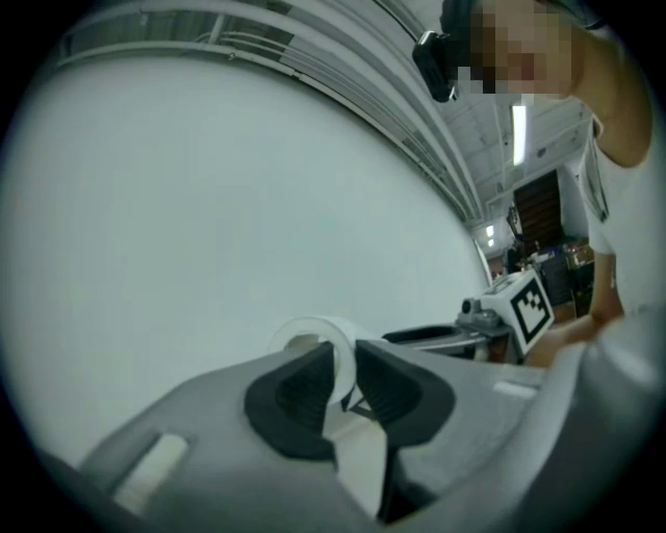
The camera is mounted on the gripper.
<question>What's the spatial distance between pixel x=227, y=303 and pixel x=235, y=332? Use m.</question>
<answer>0.047</answer>
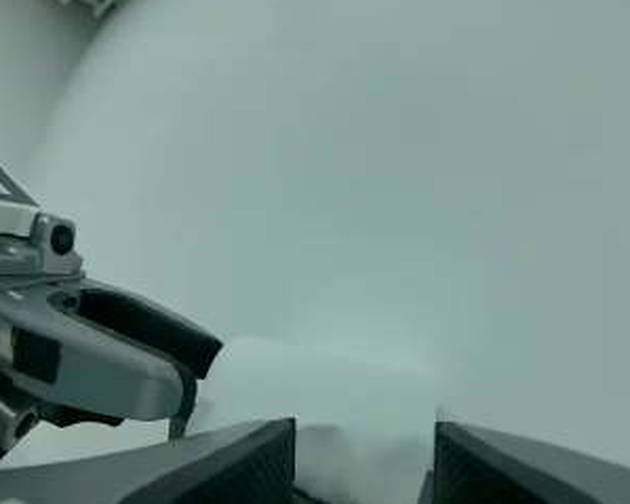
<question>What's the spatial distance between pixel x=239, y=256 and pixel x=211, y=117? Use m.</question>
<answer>0.219</answer>
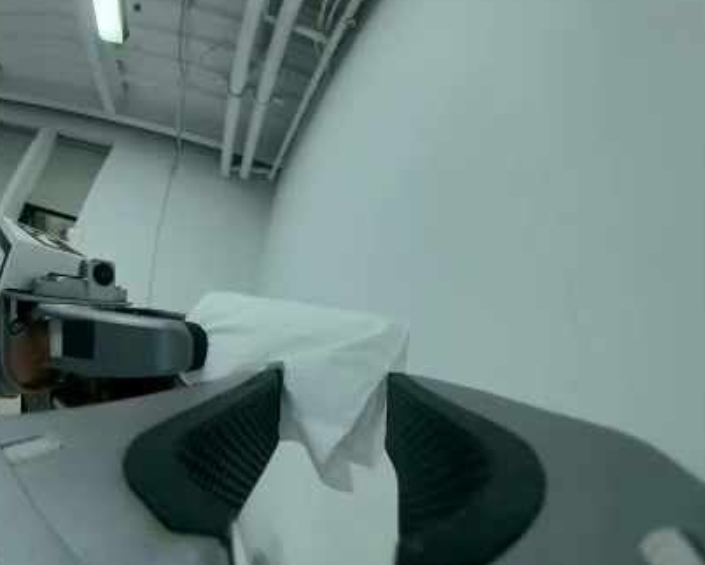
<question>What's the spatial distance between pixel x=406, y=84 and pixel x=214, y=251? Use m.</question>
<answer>2.004</answer>
